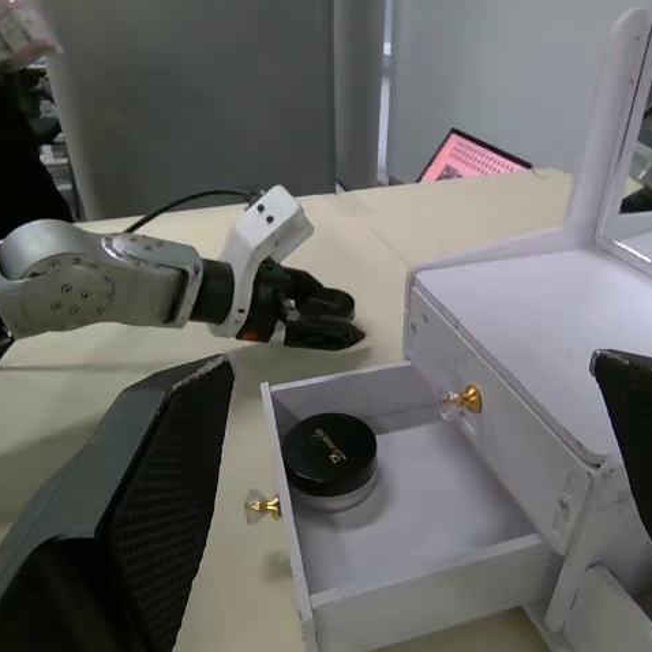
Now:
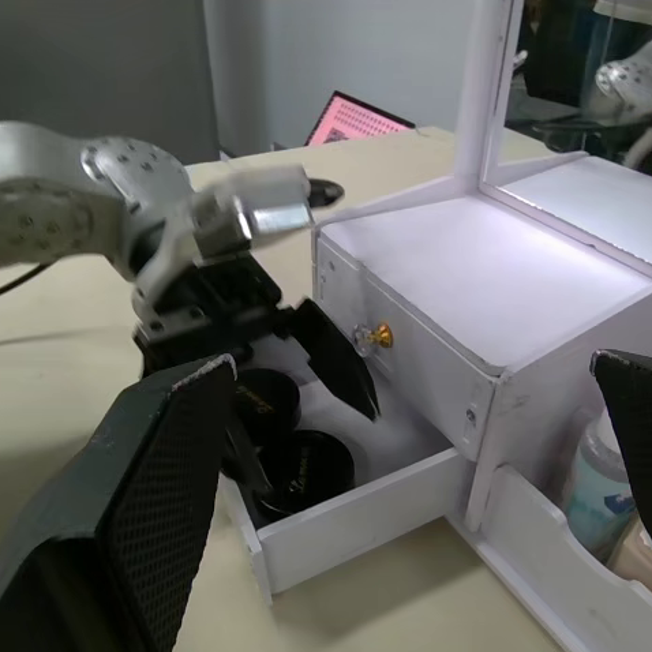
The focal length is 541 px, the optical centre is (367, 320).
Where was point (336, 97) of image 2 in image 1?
[453, 134]
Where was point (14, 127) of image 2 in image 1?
moved
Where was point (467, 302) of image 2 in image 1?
[569, 372]
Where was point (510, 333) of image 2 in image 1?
hidden
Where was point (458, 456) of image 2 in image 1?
[544, 545]
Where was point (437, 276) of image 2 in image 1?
[537, 339]
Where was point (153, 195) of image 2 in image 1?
moved
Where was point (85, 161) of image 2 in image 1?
moved
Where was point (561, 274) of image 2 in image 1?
out of view
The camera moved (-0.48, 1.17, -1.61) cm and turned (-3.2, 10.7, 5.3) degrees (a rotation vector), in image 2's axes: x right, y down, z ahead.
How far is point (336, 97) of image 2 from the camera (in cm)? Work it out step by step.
Match in image 1: (453, 134)
Lens distortion: small
Without the rotation = (453, 134) rotated by (3.2, -10.7, -5.3) degrees = (333, 99)
Parallax in x = 333 − 336 = -3 px, too small to triangulate
Depth ≈ 131.4 cm
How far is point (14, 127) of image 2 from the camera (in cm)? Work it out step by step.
Match in image 1: it moved, so can't triangulate
Depth ≈ 25.3 cm
